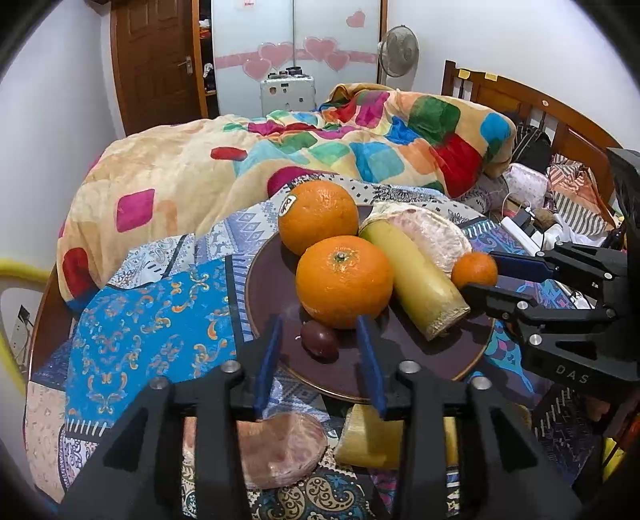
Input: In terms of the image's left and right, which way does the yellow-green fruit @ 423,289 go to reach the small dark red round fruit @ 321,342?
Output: Left.
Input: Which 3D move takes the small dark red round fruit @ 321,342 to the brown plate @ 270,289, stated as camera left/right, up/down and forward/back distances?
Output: 3.9 cm left; 2.5 cm up; 4.5 cm forward.
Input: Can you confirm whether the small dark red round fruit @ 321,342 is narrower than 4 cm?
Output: Yep.
